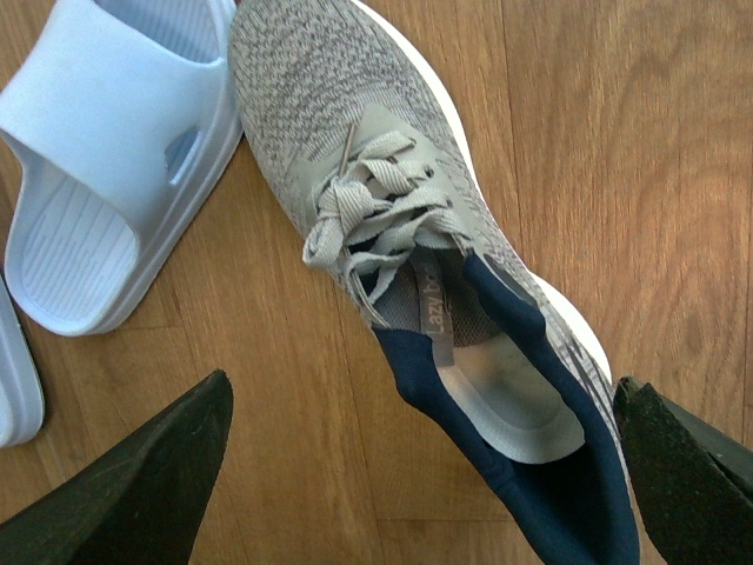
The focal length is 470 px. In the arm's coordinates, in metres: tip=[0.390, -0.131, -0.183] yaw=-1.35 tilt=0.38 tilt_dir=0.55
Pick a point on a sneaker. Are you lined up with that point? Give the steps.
Sneaker: at (354, 128)
Spot straight below the gripper: (425, 293)
Offset right in the picture ≈ -0.028 m
Offset up in the picture ≈ 0.068 m
Picture right, in the arm's axes = (cos(yaw), sin(yaw)) = (cos(-1.35), sin(-1.35)) = (0.219, -0.976)
Picture up, in the arm's axes = (-sin(yaw), cos(yaw)) = (0.976, 0.219)
Move = offset right × picture right + offset up × picture up = -0.028 × (0.219, -0.976) + 0.068 × (0.976, 0.219) = (0.060, 0.042) m
Goal = tip + move = (0.390, -0.131) + (0.060, 0.042) = (0.450, -0.089) m
Length of the move = √(0.060² + 0.042²) = 0.073 m
Lined up (within 0.02 m)? 0.073 ≥ 0.02, so no
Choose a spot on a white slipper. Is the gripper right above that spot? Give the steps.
White slipper: at (121, 126)
Spot straight below the gripper: (425, 293)
Offset right in the picture ≈ -0.142 m
Offset up in the picture ≈ 0.073 m
Picture right, in the arm's axes = (cos(yaw), sin(yaw)) = (cos(-1.35), sin(-1.35)) = (0.219, -0.976)
Picture up, in the arm's axes = (-sin(yaw), cos(yaw)) = (0.976, 0.219)
Move = offset right × picture right + offset up × picture up = -0.142 × (0.219, -0.976) + 0.073 × (0.976, 0.219) = (0.040, 0.155) m
Goal = tip + move = (0.390, -0.131) + (0.040, 0.155) = (0.430, 0.024) m
Length of the move = √(0.040² + 0.155²) = 0.160 m
Lined up (within 0.02 m)? 0.160 ≥ 0.02, so no
